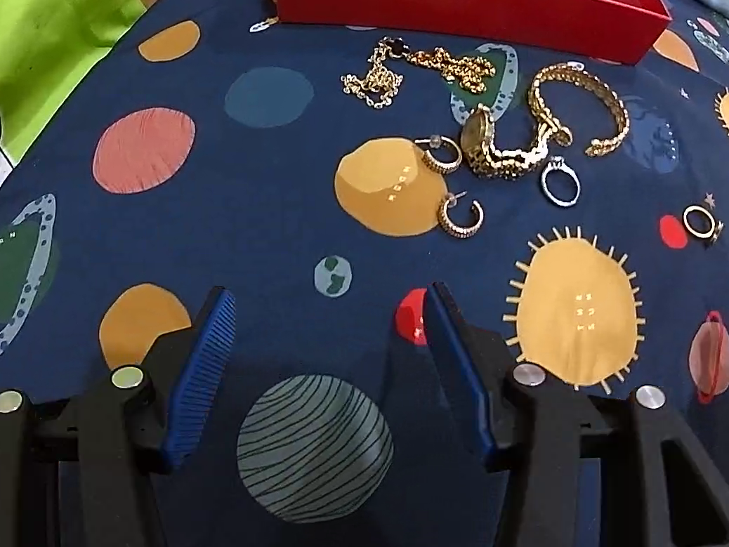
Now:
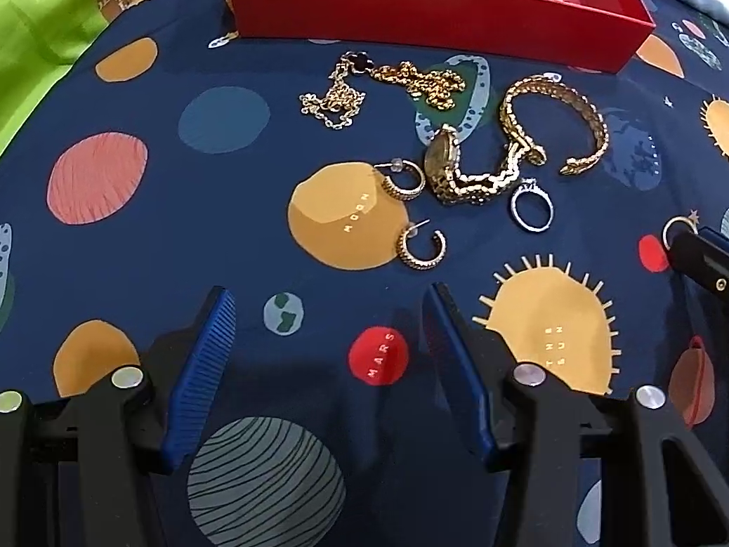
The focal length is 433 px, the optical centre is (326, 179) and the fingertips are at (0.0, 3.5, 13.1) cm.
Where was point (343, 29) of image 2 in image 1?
[380, 17]
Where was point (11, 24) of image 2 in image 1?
[56, 3]
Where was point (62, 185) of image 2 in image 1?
[109, 157]
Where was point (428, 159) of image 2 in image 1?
[465, 135]
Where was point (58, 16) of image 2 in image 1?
out of view
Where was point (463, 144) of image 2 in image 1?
[496, 124]
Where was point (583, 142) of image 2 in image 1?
[606, 125]
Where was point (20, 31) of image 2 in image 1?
[64, 10]
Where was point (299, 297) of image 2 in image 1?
[348, 260]
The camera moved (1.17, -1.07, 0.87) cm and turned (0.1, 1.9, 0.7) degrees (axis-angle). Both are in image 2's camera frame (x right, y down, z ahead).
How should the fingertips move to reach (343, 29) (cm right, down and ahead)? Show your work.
Same point in image 1: (380, 17)
Lens distortion: too large to triangulate
Depth by eye ≈ 21.5 cm
Right of the camera ≈ 0.9 cm
Down from the camera ≈ -7.8 cm
Offset = (right, down, depth) − fingertips = (0.9, -7.8, 21.5) − (0.0, 3.5, 13.1) = (0.9, -11.3, 8.4) cm
Is that point where the fingertips would close? no
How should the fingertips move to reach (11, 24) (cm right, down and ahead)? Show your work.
Same point in image 1: (56, 3)
Lens distortion: too large to triangulate
Depth by eye ≈ 16.8 cm
Right of the camera ≈ -16.1 cm
Down from the camera ≈ -7.9 cm
Offset = (right, down, depth) − fingertips = (-16.1, -7.9, 16.8) − (0.0, 3.5, 13.1) = (-16.1, -11.4, 3.7) cm
Is that point where the fingertips would close? no
